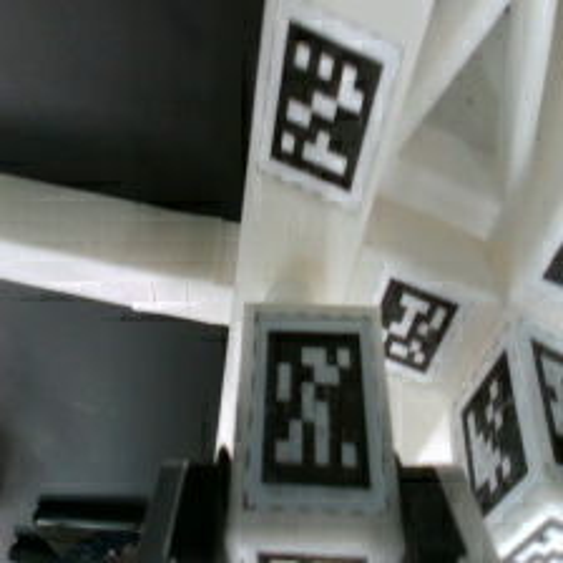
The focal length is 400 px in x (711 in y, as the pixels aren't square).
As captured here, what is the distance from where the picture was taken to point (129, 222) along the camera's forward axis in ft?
0.780

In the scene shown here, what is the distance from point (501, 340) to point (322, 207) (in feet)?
0.190

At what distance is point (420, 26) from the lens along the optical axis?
0.263 ft

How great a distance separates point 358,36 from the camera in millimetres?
82

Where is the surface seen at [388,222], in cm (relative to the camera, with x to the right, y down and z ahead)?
(2.8, -0.9, 11.0)

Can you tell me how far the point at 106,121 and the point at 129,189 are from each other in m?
0.028

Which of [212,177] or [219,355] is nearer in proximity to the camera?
[212,177]

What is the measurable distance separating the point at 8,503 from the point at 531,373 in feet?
1.864

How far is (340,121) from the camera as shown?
0.092 m

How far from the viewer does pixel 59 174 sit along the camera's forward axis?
0.241 meters

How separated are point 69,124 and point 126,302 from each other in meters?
0.064

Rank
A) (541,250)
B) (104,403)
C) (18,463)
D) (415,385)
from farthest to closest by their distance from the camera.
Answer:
(18,463) > (104,403) > (415,385) > (541,250)

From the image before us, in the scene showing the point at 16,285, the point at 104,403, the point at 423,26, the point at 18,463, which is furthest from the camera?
the point at 18,463

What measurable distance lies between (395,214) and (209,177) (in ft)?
0.473

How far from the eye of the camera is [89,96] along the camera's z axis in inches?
8.46

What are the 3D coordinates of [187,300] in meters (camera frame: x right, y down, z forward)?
(-0.057, 0.008, 0.232)

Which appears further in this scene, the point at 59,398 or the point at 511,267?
the point at 59,398

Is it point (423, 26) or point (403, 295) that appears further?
point (403, 295)

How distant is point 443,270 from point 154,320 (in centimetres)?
23.4

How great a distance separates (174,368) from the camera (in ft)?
1.053

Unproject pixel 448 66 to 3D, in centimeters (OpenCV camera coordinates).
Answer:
(3.6, -2.6, 8.7)

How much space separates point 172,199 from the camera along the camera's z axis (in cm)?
24.2

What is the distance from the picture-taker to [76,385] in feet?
1.136
